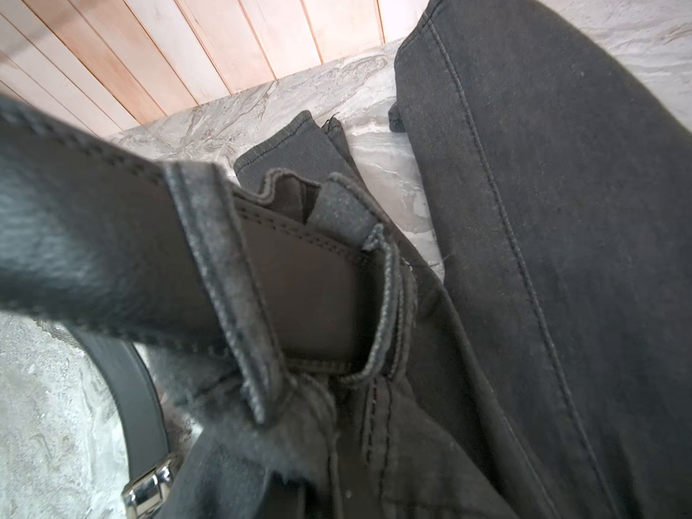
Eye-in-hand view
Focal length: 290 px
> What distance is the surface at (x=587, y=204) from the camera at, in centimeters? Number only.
16.5
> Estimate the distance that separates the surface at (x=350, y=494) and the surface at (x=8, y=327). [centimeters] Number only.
55.5
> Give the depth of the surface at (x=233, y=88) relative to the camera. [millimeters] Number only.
408
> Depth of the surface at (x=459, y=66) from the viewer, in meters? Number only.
0.230
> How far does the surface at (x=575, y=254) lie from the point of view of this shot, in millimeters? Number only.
158
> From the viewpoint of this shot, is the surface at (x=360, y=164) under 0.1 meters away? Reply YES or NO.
NO
